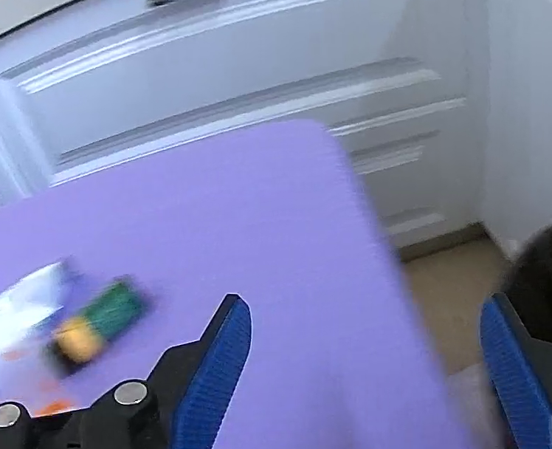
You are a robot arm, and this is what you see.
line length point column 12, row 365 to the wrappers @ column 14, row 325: 25 mm
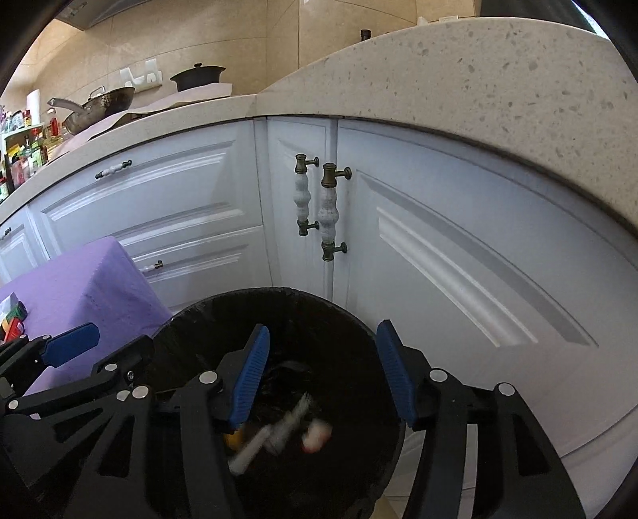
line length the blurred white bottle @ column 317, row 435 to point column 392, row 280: 234 mm
